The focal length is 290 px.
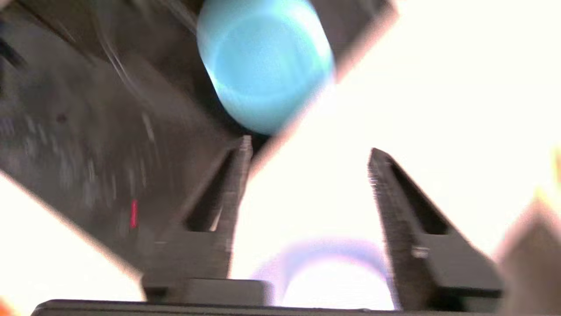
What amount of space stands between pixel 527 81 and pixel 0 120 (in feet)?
2.131

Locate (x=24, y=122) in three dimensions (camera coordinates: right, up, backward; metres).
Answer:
(-0.288, 0.045, -0.317)

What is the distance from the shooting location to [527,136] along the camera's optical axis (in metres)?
0.376

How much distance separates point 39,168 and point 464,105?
51.8cm

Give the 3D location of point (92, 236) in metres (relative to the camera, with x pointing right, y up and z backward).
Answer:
(-0.215, -0.085, -0.323)

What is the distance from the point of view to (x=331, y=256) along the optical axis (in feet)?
1.085

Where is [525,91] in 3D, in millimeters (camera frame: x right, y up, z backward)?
(329, 94, -378)

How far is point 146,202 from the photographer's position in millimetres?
331

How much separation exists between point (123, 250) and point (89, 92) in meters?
0.190

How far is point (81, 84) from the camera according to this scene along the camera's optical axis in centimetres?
33.3

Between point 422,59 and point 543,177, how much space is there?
0.751ft

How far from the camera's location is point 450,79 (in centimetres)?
36.2

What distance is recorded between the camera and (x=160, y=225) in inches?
13.03

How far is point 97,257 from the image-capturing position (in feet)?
1.072

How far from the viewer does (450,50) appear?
1.213 ft

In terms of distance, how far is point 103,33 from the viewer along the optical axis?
343 mm

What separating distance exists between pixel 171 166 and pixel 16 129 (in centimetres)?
17.2

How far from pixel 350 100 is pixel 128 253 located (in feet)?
1.039
